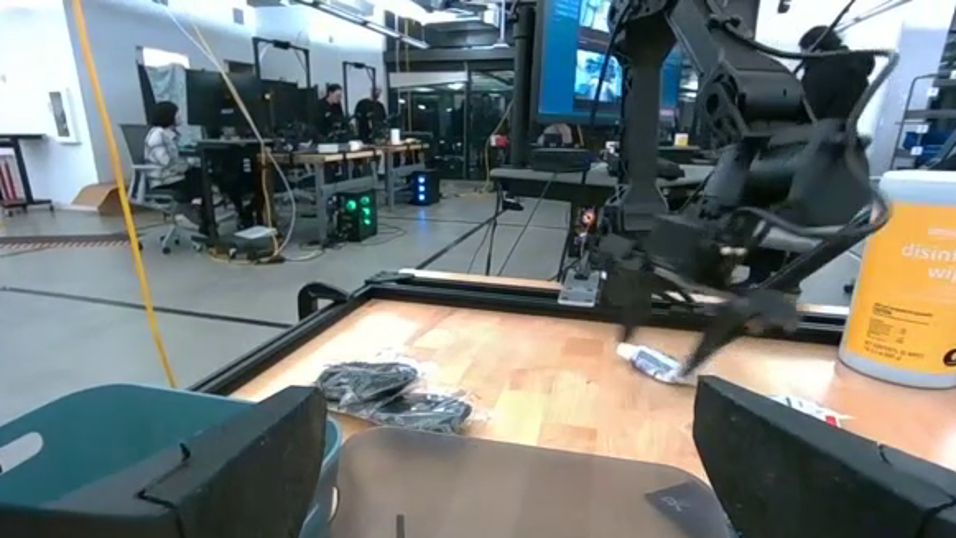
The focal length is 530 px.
> How far does the TCP still need to travel forward to reach the level of the teal bin at (112, 425)?
(1) 119 mm
(2) 67 mm
(3) 213 mm
(4) 381 mm
3
> Which direction along the image's vertical axis must the gripper shift to point at the teal bin at (112, 425)?
(1) up
(2) down
2
> Checking alignment with the teal bin at (112, 425): does the arm go left or right?
(1) left
(2) right
1
